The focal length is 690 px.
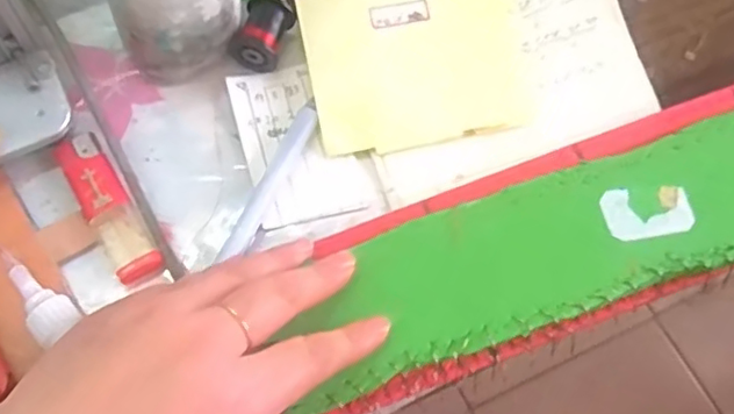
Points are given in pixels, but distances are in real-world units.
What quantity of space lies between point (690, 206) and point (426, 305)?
0.415 ft

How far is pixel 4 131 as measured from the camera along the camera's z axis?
33.0 centimetres

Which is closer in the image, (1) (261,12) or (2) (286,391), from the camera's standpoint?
(2) (286,391)

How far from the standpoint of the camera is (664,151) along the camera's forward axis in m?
0.34

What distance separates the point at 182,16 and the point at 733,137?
26.6 centimetres

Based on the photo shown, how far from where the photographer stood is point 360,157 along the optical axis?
1.178 feet

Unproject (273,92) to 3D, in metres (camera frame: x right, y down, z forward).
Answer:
(-0.051, -0.062, 0.372)

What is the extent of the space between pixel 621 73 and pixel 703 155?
64mm

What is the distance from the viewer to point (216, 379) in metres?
0.24

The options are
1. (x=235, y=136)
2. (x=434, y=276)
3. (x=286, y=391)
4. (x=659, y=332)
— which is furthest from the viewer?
(x=659, y=332)

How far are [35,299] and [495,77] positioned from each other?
0.836ft

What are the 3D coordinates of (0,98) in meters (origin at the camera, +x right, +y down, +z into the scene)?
(-0.189, -0.056, 0.337)

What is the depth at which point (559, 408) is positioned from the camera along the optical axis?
1.01m

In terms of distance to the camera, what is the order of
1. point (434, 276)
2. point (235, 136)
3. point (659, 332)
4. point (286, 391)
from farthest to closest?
point (659, 332)
point (235, 136)
point (434, 276)
point (286, 391)

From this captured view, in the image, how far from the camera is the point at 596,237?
1.077ft

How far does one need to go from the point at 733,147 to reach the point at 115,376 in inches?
11.52

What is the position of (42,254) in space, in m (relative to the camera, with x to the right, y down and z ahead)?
(-0.163, 0.024, 0.331)

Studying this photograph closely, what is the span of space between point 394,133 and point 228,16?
0.344 ft

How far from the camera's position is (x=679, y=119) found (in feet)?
1.17

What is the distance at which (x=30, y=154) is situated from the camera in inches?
13.36

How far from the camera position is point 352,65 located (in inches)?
14.27

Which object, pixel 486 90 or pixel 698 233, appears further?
pixel 486 90
